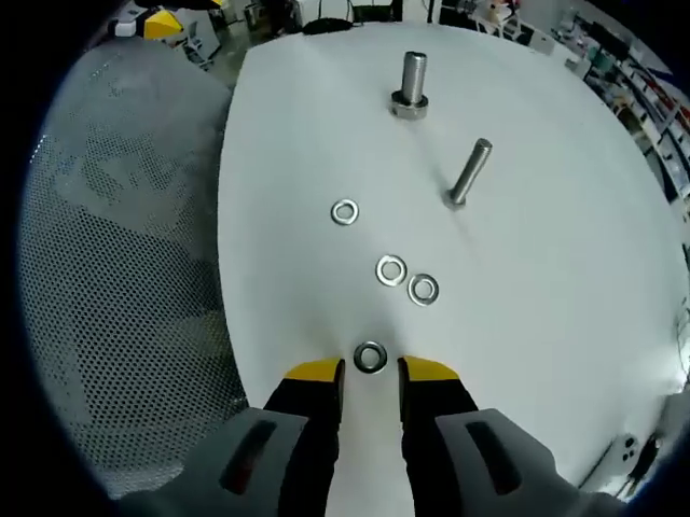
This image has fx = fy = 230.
> How far is the slim threaded stud at (x=468, y=172) from where the picture was taken in mm? A rough figure will do. Return JSON.
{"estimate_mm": 120}
> What distance separates the smooth white table at (x=539, y=355) from the camera in mm? A rough figure will do. Return JSON.
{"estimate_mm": 117}
> For my depth test, please say which of the spot at (x=479, y=115) and the spot at (x=398, y=298) is the farther object. Return JSON.
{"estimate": "spot at (x=479, y=115)"}
> What depth would a depth sensor at the camera report for the spot at (x=267, y=106) in mm? A rough figure will do. Return JSON.
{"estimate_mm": 204}
> Looking at this photo, what's the depth of the spot at (x=376, y=165) in mm? A rough figure will do. Return JSON.
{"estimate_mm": 166}
> Relative to the camera, is the spot at (x=284, y=371) nearer than the spot at (x=500, y=195)? Return JSON.
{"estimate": true}
